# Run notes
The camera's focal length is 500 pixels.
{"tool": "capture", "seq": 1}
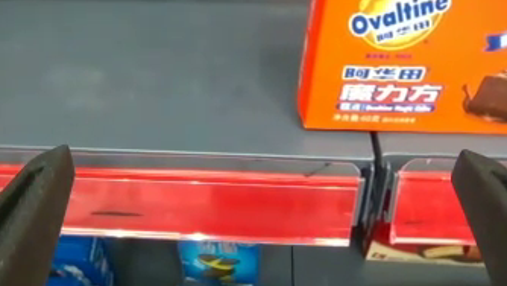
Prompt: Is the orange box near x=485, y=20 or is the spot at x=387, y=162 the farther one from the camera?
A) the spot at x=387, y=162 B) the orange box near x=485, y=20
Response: A

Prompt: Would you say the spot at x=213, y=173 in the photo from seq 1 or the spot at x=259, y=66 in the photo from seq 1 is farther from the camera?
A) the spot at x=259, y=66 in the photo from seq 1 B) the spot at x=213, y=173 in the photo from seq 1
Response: A

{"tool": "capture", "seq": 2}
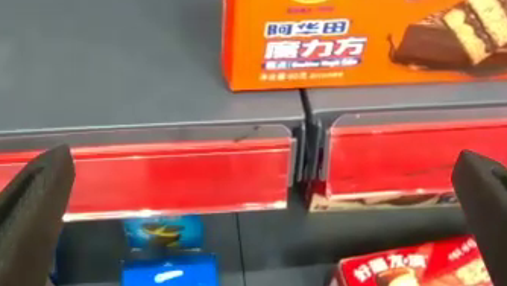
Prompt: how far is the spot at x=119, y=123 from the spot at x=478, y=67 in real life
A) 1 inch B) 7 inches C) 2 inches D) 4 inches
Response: B

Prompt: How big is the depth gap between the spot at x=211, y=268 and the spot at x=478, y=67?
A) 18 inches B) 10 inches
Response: B

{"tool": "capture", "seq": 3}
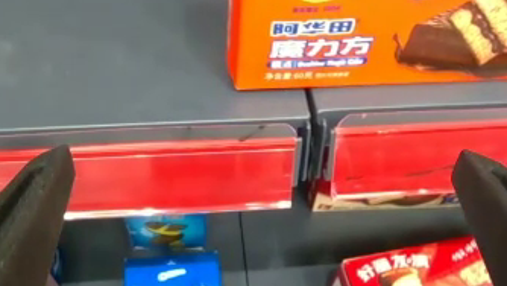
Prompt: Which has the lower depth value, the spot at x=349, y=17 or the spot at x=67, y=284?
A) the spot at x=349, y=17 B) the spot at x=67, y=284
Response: A

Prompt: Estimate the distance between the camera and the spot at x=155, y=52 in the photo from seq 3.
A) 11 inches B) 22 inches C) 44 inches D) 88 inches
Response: A

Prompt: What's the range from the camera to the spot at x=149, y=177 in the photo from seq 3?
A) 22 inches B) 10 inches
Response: B

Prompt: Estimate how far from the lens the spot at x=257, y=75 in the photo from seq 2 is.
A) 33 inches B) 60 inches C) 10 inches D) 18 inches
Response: C

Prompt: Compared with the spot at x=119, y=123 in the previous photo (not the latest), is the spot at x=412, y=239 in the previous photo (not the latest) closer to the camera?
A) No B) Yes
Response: A

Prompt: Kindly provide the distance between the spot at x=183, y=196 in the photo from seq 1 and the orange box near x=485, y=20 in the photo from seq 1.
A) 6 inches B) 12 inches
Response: A

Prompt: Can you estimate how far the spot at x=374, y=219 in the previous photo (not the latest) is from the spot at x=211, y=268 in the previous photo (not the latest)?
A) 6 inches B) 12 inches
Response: B

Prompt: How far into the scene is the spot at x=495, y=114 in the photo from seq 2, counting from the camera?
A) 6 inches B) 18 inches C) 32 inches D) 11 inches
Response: D

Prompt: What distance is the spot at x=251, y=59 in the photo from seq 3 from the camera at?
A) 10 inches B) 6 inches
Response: A

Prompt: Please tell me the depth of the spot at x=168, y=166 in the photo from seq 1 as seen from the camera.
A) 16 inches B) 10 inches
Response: B

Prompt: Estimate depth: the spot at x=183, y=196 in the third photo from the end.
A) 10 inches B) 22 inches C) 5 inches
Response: A

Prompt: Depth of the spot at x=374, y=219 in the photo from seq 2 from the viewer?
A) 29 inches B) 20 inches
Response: A

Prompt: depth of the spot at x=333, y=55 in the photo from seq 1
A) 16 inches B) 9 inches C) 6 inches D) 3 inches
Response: B

